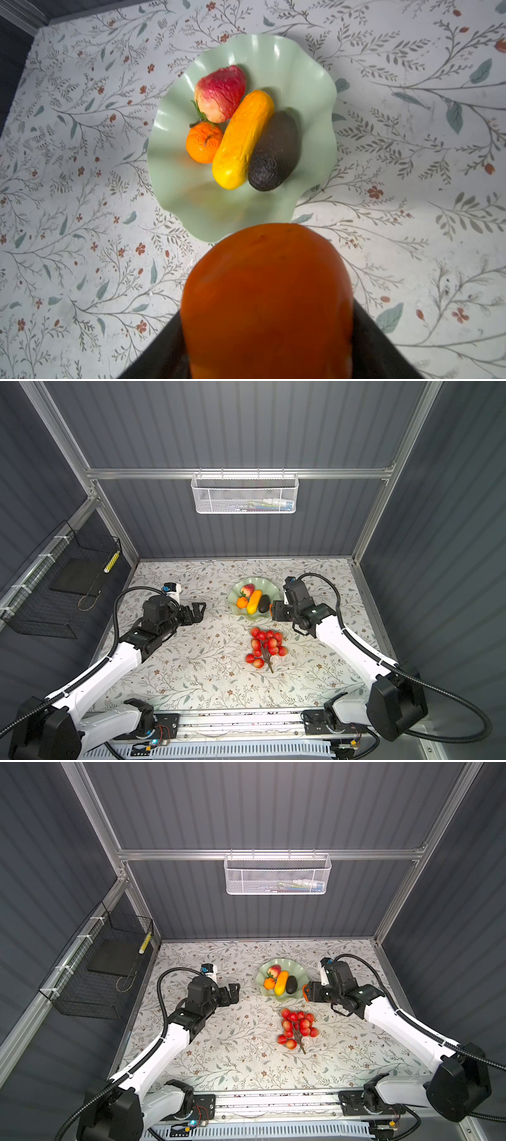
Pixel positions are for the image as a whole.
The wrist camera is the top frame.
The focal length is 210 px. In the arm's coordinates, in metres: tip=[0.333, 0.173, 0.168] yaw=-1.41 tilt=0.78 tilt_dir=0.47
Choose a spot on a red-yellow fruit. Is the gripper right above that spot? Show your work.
Red-yellow fruit: at (219, 93)
Spot straight below the gripper: (271, 306)
Gap right in the image ≈ -0.086 m
Gap up in the image ≈ 0.180 m
Image right, in the arm's axes = (cos(yaw), sin(yaw)) = (cos(-1.41), sin(-1.41)) = (0.160, -0.987)
Image up, in the arm's axes = (-sin(yaw), cos(yaw)) = (0.987, 0.160)
Move = gap right · image right + gap up · image up = -0.086 · (0.160, -0.987) + 0.180 · (0.987, 0.160) = (0.164, 0.114) m
Target = tip + move = (0.333, 0.173) + (0.164, 0.114) = (0.497, 0.287) m
Length of the move = √(0.164² + 0.114²) = 0.200 m
Lined up (within 0.02 m)? 0.200 ≥ 0.02, so no
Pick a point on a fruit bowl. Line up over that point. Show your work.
Fruit bowl: at (190, 199)
Spot straight below the gripper: (271, 306)
Gap right in the image ≈ -0.133 m
Gap up in the image ≈ 0.074 m
Image right, in the arm's axes = (cos(yaw), sin(yaw)) = (cos(-1.41), sin(-1.41)) = (0.160, -0.987)
Image up, in the arm's axes = (-sin(yaw), cos(yaw)) = (0.987, 0.160)
Move = gap right · image right + gap up · image up = -0.133 · (0.160, -0.987) + 0.074 · (0.987, 0.160) = (0.052, 0.143) m
Target = tip + move = (0.333, 0.173) + (0.052, 0.143) = (0.385, 0.316) m
Length of the move = √(0.052² + 0.143²) = 0.152 m
Already lined up (within 0.02 m)? 0.152 ≥ 0.02, so no
